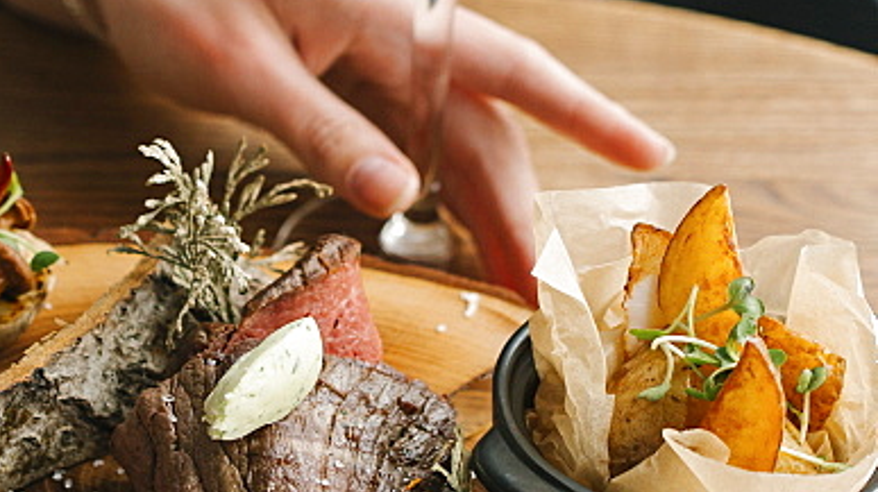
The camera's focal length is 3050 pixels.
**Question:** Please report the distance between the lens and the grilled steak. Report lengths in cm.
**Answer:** It's about 76.8 centimeters away.

